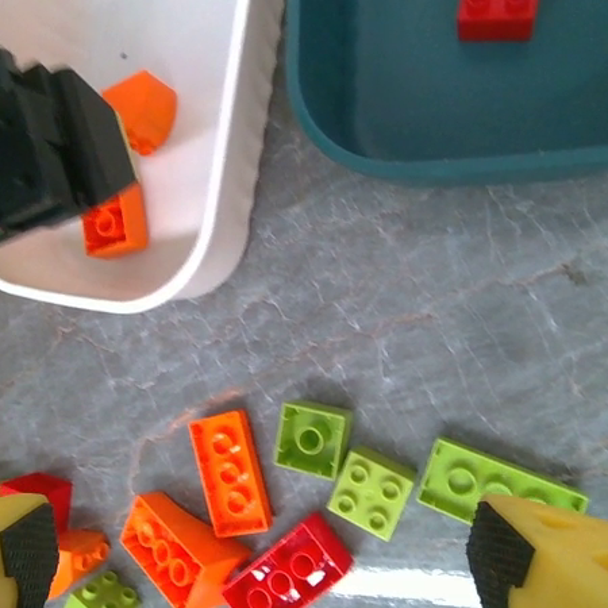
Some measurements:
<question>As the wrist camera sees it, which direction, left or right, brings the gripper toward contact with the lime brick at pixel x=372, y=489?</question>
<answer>right</answer>
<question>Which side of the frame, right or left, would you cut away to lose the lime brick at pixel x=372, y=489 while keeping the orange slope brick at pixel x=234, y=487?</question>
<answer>right</answer>
